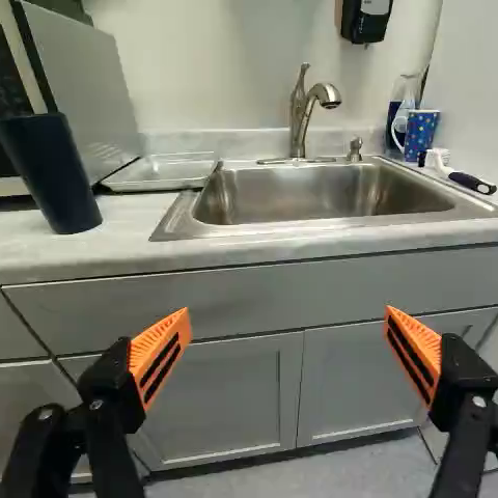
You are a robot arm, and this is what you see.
Prompt: Would the faucet need a longer hook than the tall dark blue cup @ (50, 170) to pull it in to the camera?
[A] no [B] yes
Response: B

Prompt: When swapping the tall dark blue cup @ (50, 170) and the faucet, which object travels toward the left of the frame: the faucet or the tall dark blue cup @ (50, 170)?
[A] the tall dark blue cup [B] the faucet
Response: B

Prompt: Would the faucet need a longer hook than the tall dark blue cup @ (50, 170) to pull it in to the camera?
[A] yes [B] no
Response: A

Prompt: From the camera's view, does putting your hand on the left side of the faucet and pushing move the faucet toward the blue patterned cup @ (419, 136)?
[A] no [B] yes
Response: B

